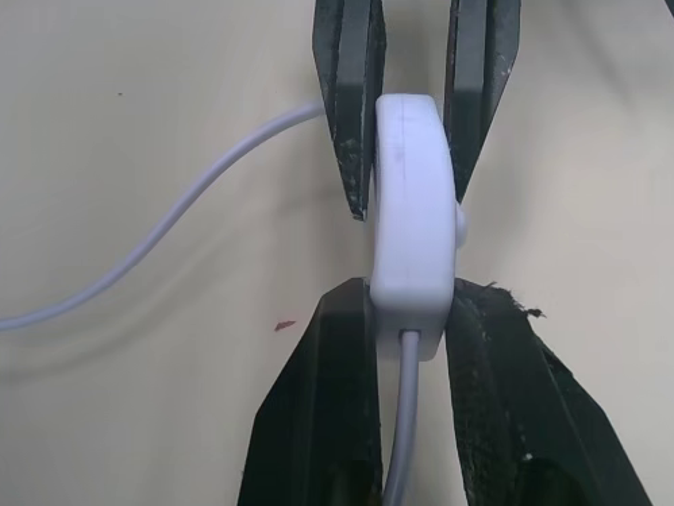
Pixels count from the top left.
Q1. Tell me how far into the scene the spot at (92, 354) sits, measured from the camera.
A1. 17.2 centimetres.

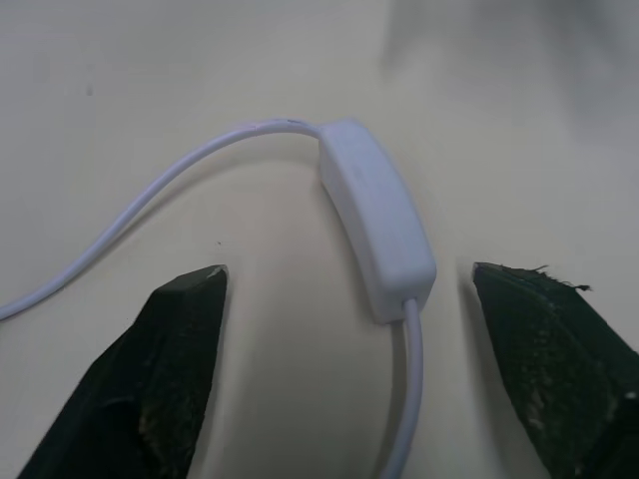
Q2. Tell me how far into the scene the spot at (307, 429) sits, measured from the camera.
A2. 9.4 centimetres.

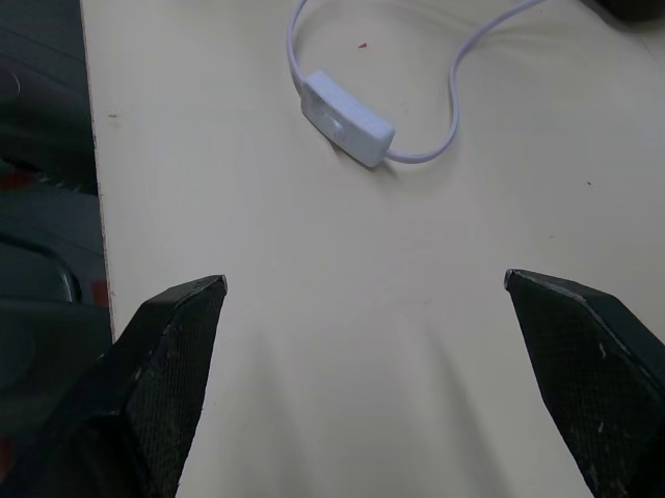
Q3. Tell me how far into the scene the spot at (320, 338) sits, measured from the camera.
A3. 18.7 centimetres.

